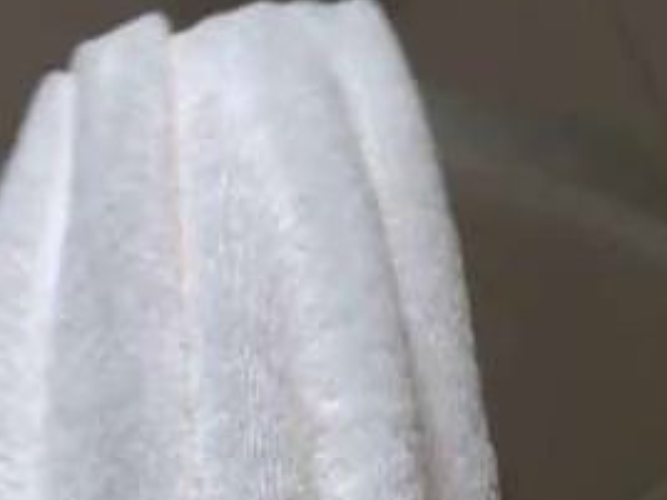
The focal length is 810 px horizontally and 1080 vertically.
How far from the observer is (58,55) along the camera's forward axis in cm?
73.9

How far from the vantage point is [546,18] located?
812 mm

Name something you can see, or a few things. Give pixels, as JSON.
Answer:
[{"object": "hanging towel", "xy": [230, 314]}]

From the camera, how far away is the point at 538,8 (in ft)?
2.647

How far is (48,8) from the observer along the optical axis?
72.1 cm

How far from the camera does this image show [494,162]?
0.436 m

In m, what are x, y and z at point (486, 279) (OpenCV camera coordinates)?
(0.157, 0.025, 0.911)

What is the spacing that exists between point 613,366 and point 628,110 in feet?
0.771

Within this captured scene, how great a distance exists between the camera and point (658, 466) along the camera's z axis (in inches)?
41.02

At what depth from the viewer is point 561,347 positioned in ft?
3.151

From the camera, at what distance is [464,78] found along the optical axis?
0.818 m

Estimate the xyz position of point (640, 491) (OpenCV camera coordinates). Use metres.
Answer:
(0.368, 0.224, 1.055)
